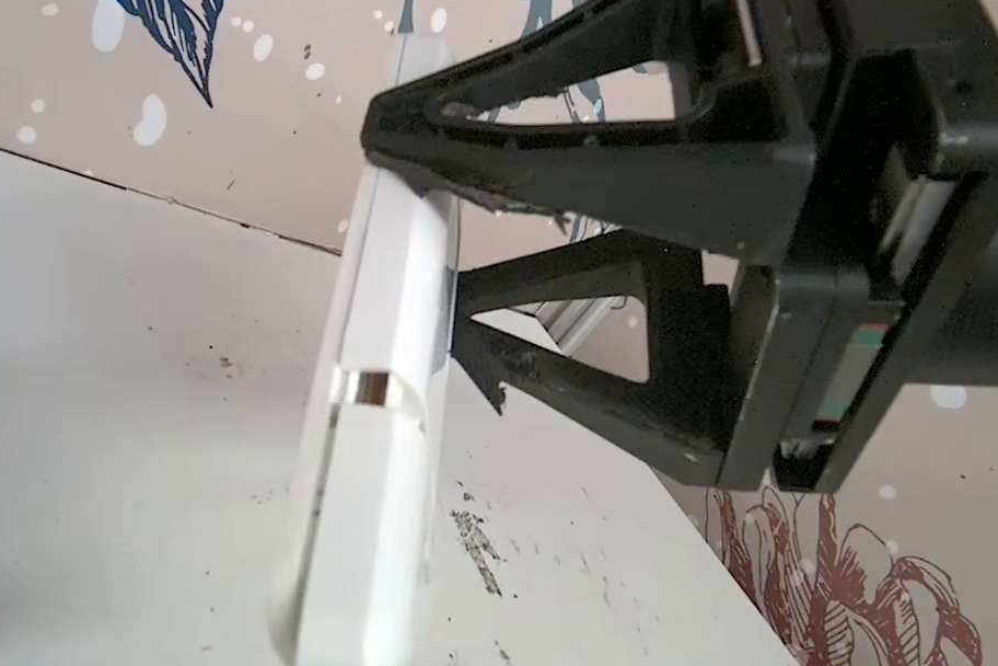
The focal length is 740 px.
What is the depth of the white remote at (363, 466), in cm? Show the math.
Actual size ≈ 2.0 cm
Opposite edges: (298, 458), (435, 476)
Size in pixels = sqrt((435 - 298)^2 + (476 - 458)^2) = 138 px
Depth = focal length * actual size / size in pixels = 740 * 2.0 / 138 = 10.7 cm
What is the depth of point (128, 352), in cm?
30.5
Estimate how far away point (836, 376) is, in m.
0.14
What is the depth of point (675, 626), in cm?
44.3
